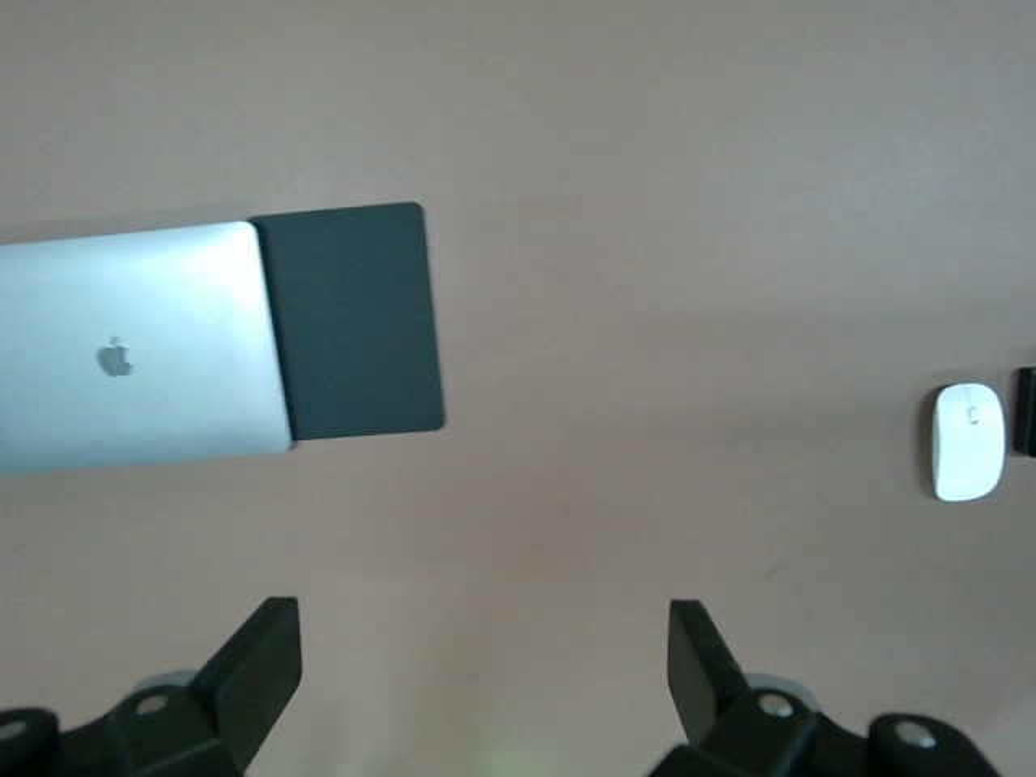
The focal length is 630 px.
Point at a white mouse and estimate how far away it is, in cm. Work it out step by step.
Pixel: (968, 437)
Endpoints: (968, 384), (968, 499)
Span in pixels = 499 − 384 = 115 px
Real span ≈ 10.9 cm
Depth = focal length × real span / span in pixels = 630 × 10.9 / 115 = 59.7 cm
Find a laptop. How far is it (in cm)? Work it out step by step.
Pixel: (138, 347)
Endpoints: (128, 234), (146, 461)
Span in pixels = √((146 − 128)² + (461 − 234)²) = 228 px
Real span ≈ 21.0 cm
Depth = focal length × real span / span in pixels = 630 × 21.0 / 228 = 58.0 cm
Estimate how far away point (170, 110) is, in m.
0.539
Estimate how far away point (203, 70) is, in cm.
53.2
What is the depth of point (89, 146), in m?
0.546
